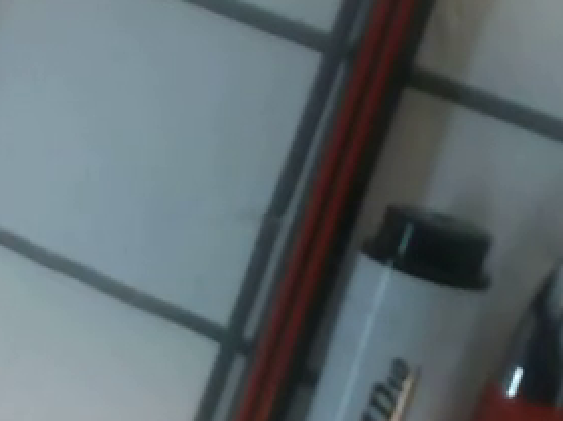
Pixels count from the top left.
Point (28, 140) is 0.0 cm above the work surface.
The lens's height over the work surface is 15.2 cm.
